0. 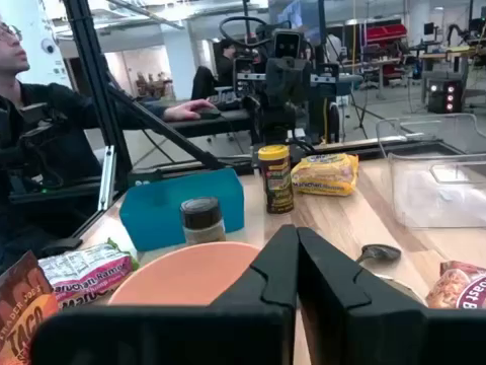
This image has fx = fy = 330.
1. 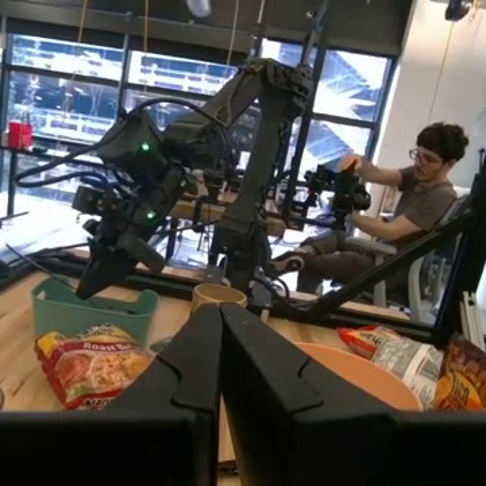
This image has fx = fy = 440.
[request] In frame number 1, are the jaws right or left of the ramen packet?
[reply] right
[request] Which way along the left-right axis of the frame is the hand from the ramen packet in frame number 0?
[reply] left
